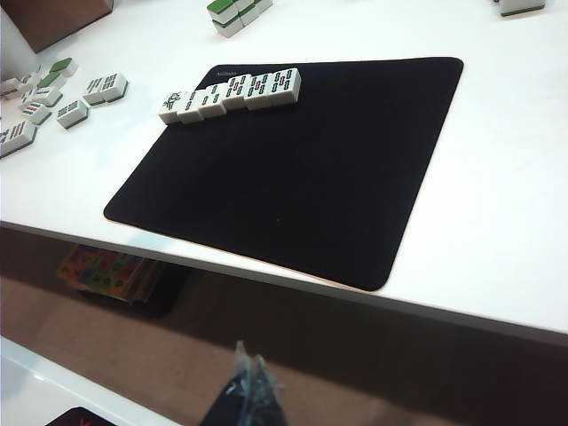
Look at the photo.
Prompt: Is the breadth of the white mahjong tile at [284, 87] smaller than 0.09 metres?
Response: yes

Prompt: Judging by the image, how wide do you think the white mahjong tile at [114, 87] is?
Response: 0.047 metres

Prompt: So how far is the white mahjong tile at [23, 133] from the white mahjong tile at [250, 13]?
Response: 0.429 metres

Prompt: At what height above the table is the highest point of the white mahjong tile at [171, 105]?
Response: 0.025 metres

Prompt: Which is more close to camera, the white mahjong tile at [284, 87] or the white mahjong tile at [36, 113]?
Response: the white mahjong tile at [284, 87]

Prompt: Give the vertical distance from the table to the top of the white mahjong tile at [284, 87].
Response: 0.026 metres

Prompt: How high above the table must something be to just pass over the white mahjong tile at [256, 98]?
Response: 0.025 metres

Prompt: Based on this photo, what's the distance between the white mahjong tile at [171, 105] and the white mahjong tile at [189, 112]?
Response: 0.037 metres

